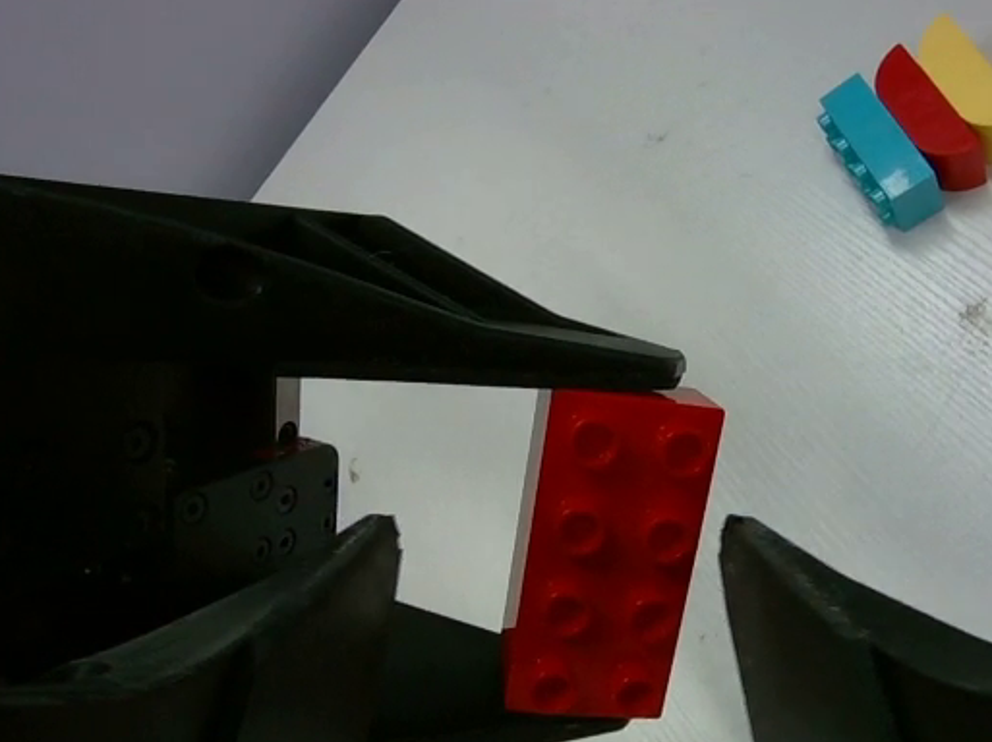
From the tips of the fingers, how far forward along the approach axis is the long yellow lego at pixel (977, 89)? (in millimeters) 217 mm.
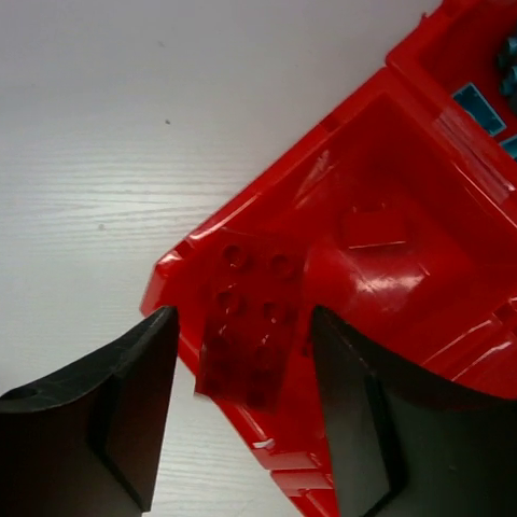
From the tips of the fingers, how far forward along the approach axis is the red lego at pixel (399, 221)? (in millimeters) 82 mm.
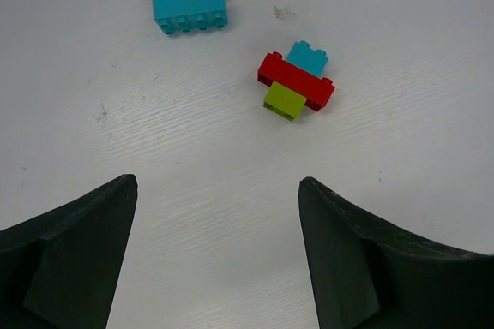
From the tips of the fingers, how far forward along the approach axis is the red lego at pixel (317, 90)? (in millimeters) 128 mm.
